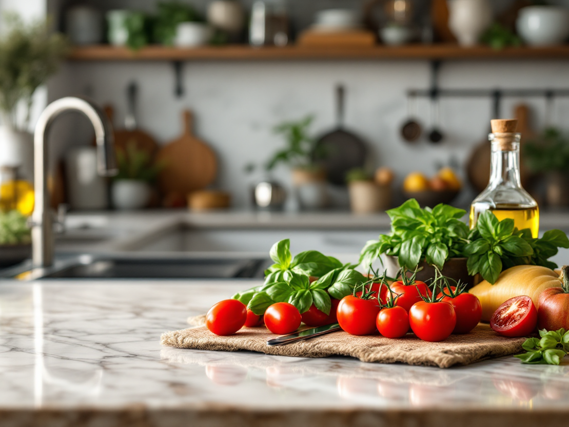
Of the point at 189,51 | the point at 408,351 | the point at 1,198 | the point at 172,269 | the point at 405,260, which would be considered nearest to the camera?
the point at 408,351

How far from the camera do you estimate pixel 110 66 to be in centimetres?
358

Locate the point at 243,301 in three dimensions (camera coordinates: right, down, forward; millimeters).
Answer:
(-55, 118, 917)

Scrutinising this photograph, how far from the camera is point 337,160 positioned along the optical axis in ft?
11.7

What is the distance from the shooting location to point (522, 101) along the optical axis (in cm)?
353

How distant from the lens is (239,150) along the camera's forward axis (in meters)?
3.61

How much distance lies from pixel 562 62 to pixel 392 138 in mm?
924

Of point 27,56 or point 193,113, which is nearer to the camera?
point 27,56

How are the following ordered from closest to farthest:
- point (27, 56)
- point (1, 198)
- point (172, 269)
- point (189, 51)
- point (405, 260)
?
1. point (405, 260)
2. point (172, 269)
3. point (1, 198)
4. point (27, 56)
5. point (189, 51)

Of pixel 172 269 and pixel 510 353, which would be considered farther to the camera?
pixel 172 269

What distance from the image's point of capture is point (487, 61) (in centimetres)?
351

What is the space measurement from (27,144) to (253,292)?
2.12 meters

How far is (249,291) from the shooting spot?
0.93 m

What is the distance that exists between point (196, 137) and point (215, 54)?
50cm

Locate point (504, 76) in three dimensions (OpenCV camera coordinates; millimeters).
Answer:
(1123, -698, 3512)

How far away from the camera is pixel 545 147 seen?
3368mm

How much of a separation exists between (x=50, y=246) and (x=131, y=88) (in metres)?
2.07

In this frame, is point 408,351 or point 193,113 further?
point 193,113

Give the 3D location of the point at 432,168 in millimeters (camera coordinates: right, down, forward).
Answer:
(767, -233, 3568)

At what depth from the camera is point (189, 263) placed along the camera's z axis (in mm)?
1835

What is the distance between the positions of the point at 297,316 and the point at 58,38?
7.72 feet

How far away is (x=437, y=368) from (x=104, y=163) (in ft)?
3.20

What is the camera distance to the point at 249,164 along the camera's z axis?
11.8 feet
